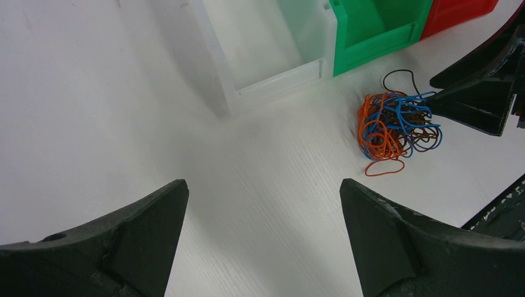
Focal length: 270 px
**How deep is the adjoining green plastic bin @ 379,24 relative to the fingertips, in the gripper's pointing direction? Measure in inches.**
~10.1 in

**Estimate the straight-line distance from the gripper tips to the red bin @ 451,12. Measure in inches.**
~12.6 in

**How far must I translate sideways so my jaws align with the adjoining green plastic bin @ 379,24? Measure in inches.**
right: 5.8 in

